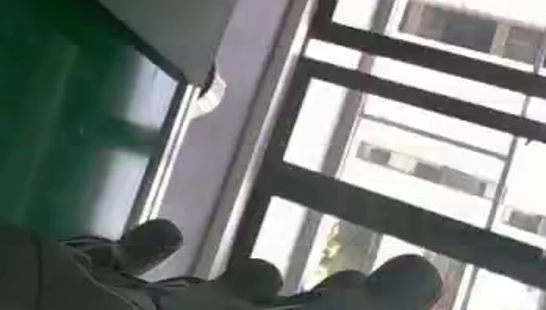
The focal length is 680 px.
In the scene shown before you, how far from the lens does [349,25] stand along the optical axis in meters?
3.140

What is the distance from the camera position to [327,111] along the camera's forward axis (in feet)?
10.147

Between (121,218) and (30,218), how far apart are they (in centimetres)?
15.3

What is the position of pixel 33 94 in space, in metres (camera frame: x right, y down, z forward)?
(-0.177, -0.045, 0.495)

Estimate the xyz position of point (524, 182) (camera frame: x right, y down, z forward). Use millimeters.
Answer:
(1022, 107, 2786)

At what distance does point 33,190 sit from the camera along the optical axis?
533mm

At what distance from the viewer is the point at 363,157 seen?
9.926ft

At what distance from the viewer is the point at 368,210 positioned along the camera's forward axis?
9.571 ft

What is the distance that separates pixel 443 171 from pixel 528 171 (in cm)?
33.6

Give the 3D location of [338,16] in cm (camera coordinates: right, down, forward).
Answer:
(30.9, -65.7, 316.9)

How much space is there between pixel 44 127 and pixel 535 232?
8.355 feet

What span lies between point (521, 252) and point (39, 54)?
2524 mm

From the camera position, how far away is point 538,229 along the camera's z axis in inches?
107.59

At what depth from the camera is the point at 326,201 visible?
297.5cm

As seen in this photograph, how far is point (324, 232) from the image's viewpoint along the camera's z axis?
9.689ft

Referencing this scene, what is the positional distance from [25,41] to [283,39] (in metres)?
2.571

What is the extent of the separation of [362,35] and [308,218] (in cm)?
87.4

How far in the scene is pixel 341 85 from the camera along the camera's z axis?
3098 millimetres
